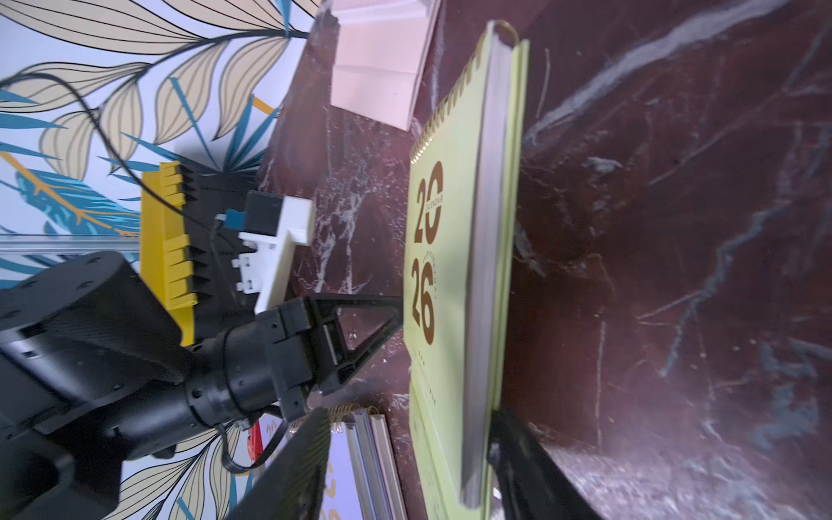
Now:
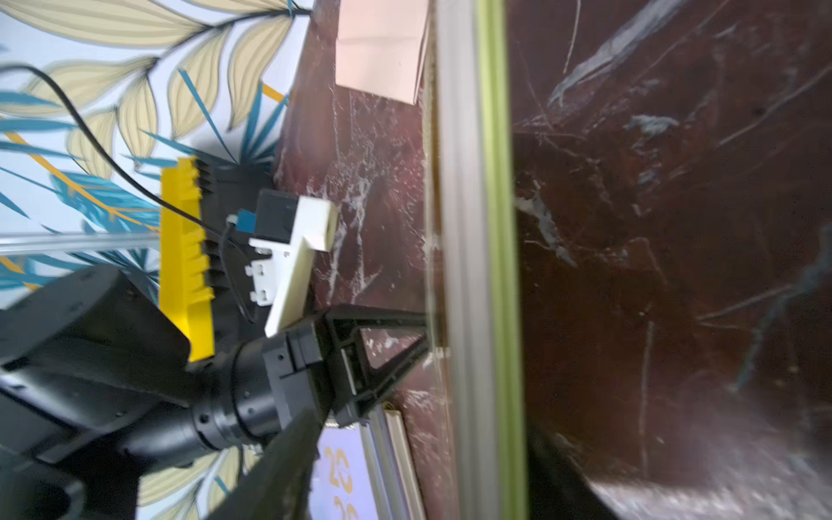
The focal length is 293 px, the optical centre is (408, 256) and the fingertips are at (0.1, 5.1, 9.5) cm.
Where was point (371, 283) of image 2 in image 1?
[358, 291]
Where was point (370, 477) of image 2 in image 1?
[355, 479]
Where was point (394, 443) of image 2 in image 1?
[379, 446]
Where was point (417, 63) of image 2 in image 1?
[411, 95]
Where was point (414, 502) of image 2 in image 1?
[396, 502]
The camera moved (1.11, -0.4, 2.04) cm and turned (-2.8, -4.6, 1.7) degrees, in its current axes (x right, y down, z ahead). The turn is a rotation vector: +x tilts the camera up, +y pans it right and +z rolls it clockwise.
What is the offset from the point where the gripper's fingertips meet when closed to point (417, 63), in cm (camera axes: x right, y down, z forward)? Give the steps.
Match in image 1: (411, 95)
Lens distortion: small
With the camera's turn undone = (411, 95) rotated by (2.8, 4.6, -1.7) degrees = (430, 75)
Shift in x = 430 - 417 = 13 px
Pixels from centre = 430 - 408 = 22 px
Depth = (focal length * move right - pixels from centre * move ahead) / shift = (293 * 1.11 - 22 * 2.04) / 13 = (325.23 - 44.88) / 13 = 280.35 / 13 = 21.6 cm
Right of the camera ≈ 0.6 cm
Down from the camera ≈ -13.3 cm
Offset = (right, down, depth) - fingertips = (0.6, -13.3, 21.6) - (0.1, 5.1, 9.5) = (0.5, -18.4, 12.1) cm
Would the fingertips close on that exact spot? no
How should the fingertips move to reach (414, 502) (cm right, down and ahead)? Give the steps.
Match in image 1: (396, 502)
Lens distortion: small
With the camera's turn undone = (396, 502) rotated by (2.8, 4.6, -1.7) degrees = (426, 479)
Shift in y = 479 - 502 = -23 px
Pixels from centre = 479 - 256 = 223 px
Depth = (focal length * move down - pixels from centre * move ahead) / shift = (293 * (-0.4) - 223 * 2.04) / (-23) = (-117.2 - 454.92) / (-23) = -572.12 / (-23) = 24.9 cm
Right of the camera ≈ 0.5 cm
Down from the camera ≈ 19.6 cm
Offset = (right, down, depth) - fingertips = (0.5, 19.6, 24.9) - (0.1, 5.1, 9.5) = (0.4, 14.5, 15.4) cm
Would the fingertips close on that exact spot? no
